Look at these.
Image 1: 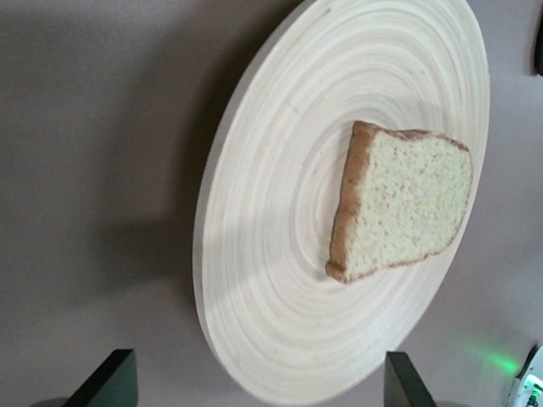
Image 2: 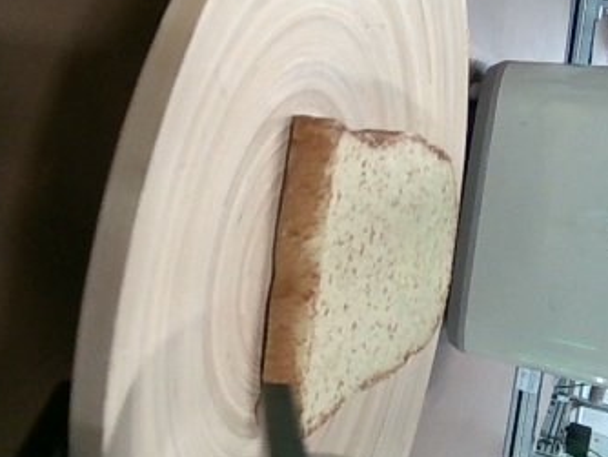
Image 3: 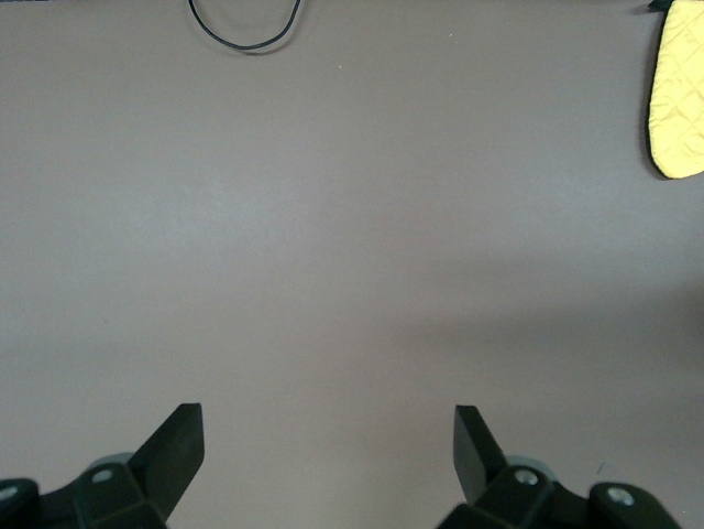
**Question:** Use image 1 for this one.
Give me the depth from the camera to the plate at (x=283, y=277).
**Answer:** 28.0 centimetres.

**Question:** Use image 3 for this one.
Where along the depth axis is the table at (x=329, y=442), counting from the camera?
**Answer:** 62.0 centimetres.

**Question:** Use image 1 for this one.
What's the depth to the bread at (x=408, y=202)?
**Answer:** 32.9 centimetres.

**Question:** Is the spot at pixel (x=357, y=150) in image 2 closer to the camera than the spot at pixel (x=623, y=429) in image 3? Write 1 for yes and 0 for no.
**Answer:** 1

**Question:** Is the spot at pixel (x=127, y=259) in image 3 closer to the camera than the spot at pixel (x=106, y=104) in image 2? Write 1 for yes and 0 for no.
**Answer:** 0

